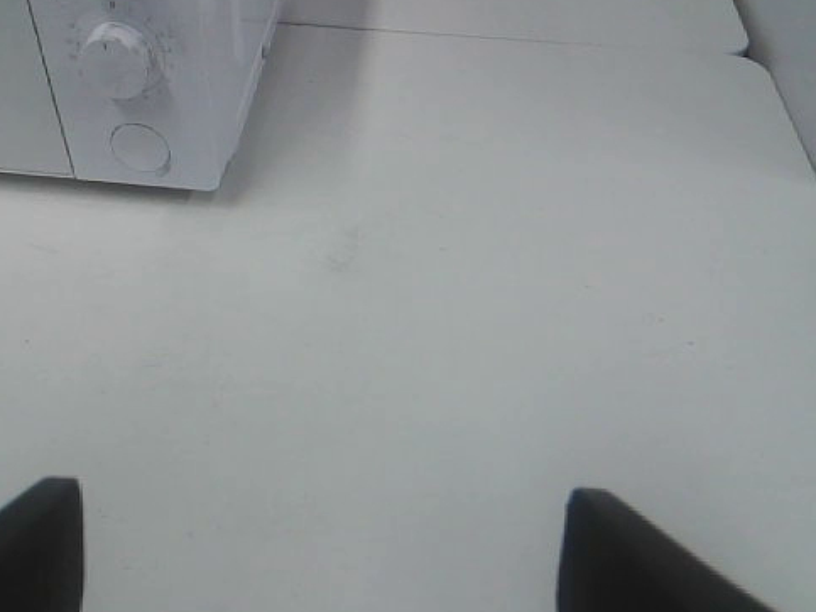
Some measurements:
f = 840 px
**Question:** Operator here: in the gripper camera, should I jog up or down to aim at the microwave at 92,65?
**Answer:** up

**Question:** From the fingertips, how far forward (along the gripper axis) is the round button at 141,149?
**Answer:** about 41.7 centimetres

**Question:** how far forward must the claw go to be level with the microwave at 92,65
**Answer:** about 37.6 centimetres

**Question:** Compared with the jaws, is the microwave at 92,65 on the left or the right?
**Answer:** left

